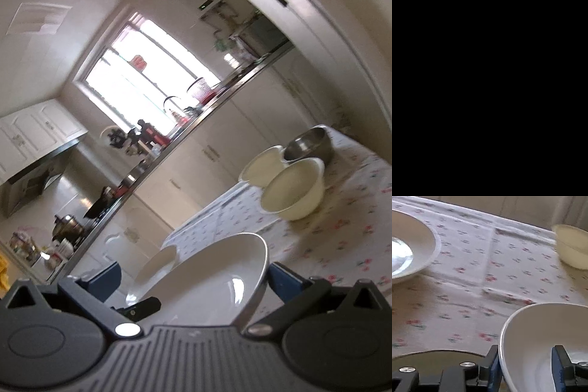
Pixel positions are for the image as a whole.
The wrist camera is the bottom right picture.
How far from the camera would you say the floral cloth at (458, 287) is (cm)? 34.0 centimeters.
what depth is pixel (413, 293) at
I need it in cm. 31.3 centimeters.
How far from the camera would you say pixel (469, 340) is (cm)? 28.1 centimeters.
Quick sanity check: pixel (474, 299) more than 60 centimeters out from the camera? No.
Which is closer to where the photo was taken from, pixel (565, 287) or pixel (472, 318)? Pixel (472, 318).
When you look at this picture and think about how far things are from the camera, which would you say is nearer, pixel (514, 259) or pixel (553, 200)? Pixel (514, 259).
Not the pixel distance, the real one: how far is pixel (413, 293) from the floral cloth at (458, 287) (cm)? 5.6 centimeters.
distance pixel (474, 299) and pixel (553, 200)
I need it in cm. 136.2 centimeters.
